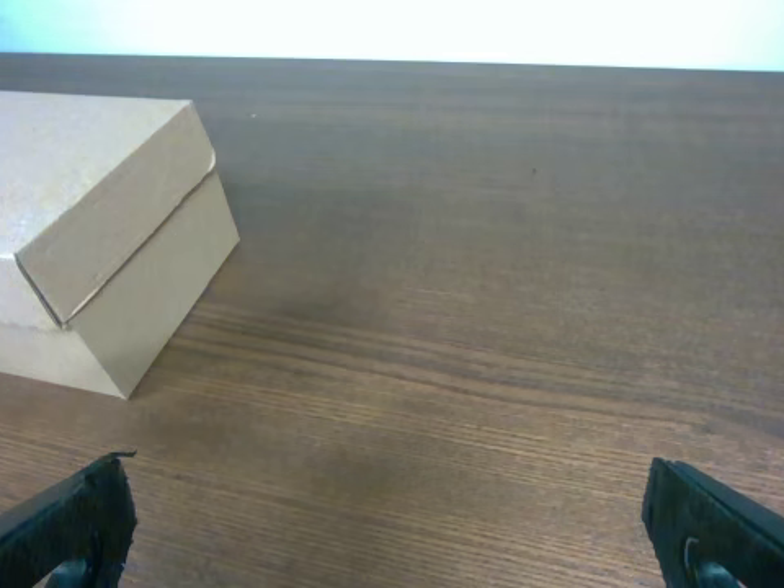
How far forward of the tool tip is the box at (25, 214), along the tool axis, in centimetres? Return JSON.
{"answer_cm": 14.2}
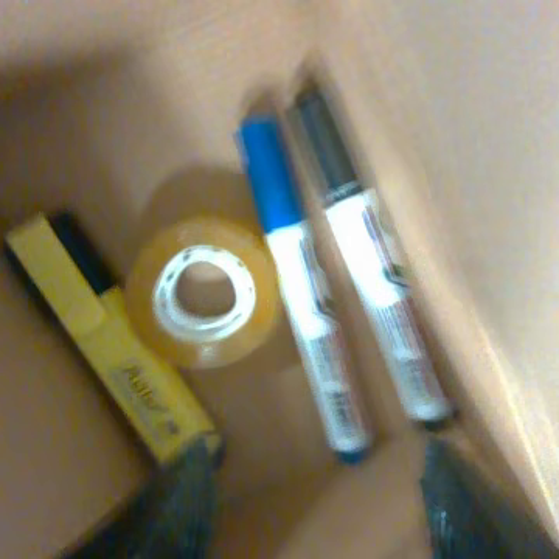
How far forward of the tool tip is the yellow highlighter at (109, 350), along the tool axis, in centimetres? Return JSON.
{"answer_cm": 8.7}
